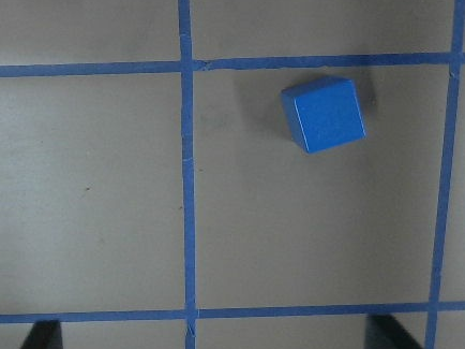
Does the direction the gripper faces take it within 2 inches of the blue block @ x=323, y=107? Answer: no
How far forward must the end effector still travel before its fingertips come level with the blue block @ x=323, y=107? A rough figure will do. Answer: 0.24 metres along the approach axis.
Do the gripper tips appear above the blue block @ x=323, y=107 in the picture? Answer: No.
